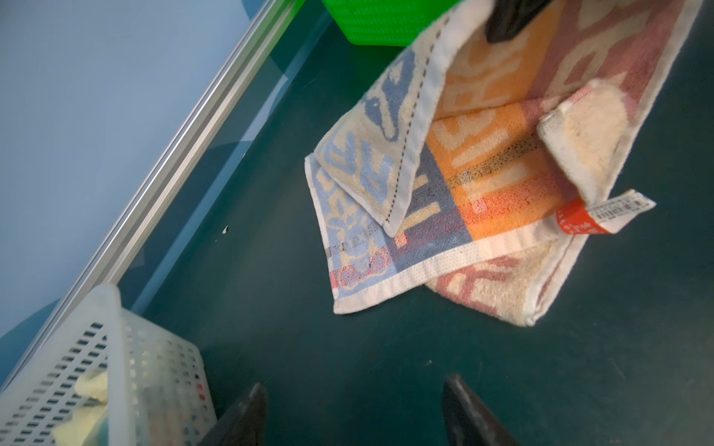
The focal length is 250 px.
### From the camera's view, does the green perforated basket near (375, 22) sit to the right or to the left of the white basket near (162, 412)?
right

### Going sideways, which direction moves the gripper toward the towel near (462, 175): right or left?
right

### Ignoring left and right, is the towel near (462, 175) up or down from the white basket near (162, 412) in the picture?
up

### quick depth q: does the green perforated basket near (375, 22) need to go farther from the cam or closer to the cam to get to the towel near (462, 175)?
closer

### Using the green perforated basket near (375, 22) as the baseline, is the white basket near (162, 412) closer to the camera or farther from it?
closer

